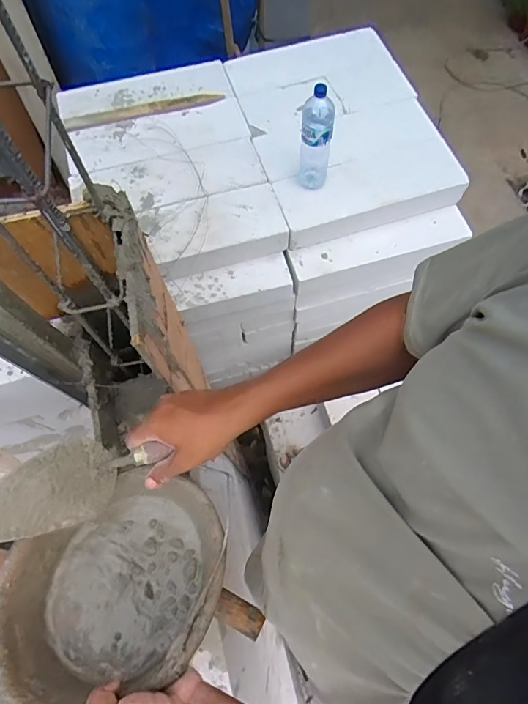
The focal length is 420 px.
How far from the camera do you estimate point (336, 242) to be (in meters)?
1.307

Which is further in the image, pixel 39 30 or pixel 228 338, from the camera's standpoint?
pixel 39 30

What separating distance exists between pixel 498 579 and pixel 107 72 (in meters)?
2.933

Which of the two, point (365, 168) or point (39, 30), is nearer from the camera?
point (365, 168)

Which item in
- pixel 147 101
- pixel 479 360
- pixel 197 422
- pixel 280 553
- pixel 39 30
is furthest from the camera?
pixel 39 30

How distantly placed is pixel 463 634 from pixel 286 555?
19.2cm

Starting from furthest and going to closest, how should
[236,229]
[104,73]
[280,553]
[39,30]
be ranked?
[104,73] → [39,30] → [236,229] → [280,553]

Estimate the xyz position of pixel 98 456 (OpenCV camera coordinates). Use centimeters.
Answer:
(-19.8, 12.4, 51.6)

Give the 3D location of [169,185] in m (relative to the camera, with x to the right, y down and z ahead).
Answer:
(-0.285, -0.505, 1.262)

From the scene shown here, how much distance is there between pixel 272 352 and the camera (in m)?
1.749

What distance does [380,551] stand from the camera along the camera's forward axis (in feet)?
0.936

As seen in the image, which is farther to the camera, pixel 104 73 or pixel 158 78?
pixel 104 73

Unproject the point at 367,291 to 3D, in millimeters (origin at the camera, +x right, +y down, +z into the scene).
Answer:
(365, -214, 1466)

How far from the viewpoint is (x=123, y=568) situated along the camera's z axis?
54.1cm

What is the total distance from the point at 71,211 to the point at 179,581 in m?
0.500

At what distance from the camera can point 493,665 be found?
19.0 cm

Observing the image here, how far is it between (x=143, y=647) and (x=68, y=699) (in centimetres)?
8.7

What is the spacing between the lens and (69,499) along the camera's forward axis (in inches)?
19.19

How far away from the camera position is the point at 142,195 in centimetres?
126.0

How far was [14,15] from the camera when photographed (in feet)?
6.735

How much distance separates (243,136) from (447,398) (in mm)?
1316

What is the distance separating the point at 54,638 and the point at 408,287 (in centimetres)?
138.6

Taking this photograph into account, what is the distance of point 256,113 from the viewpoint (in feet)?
4.443
